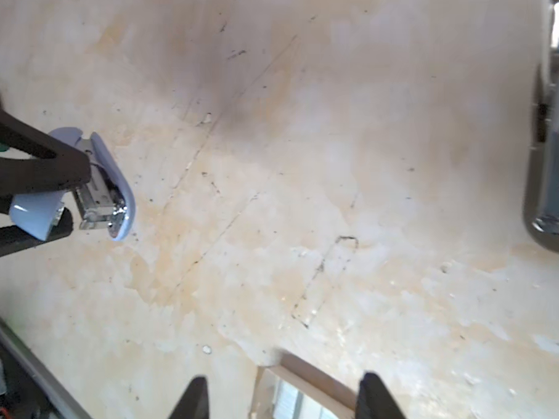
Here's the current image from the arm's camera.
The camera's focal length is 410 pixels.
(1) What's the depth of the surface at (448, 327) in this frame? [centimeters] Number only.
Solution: 19.0
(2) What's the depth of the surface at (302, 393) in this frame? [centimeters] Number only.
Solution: 23.3
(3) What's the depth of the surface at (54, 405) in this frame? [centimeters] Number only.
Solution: 39.3
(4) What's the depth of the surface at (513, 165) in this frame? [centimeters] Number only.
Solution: 17.3
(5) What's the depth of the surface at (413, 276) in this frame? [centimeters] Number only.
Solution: 19.9
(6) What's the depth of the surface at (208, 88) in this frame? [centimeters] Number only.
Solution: 27.8
